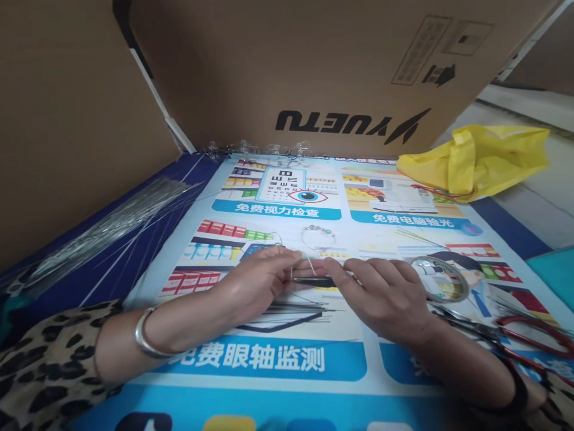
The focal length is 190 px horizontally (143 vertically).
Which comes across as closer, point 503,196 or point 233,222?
point 233,222

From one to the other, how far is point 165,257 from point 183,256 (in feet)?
0.08

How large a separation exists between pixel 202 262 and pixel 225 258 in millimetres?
32

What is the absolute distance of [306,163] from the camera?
503 millimetres

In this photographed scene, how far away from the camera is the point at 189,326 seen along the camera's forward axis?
0.17 m

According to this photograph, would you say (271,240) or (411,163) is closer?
(271,240)

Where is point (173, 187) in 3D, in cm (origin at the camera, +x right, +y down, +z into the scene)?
(-23.3, -7.7, 39.9)

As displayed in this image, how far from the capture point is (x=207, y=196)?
1.263 ft

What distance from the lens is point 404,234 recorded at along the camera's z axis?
34.0 cm

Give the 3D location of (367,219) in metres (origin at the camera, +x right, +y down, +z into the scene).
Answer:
(0.158, 0.009, 0.365)

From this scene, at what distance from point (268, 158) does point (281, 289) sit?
1.331ft

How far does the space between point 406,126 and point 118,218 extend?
66.0cm

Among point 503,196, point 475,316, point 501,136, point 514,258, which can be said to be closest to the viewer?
point 475,316

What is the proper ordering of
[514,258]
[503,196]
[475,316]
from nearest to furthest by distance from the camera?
[475,316], [514,258], [503,196]

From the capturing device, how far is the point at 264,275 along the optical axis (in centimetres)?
19.3

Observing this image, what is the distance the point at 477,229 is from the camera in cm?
35.7

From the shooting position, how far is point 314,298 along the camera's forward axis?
0.25m

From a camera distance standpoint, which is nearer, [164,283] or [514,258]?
[164,283]

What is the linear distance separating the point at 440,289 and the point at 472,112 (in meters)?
0.60

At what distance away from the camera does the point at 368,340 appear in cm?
22.0

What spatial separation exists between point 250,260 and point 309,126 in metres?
0.44

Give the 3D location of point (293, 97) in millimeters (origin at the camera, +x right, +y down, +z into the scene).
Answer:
(16, -346, 411)

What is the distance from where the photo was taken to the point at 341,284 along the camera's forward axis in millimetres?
194
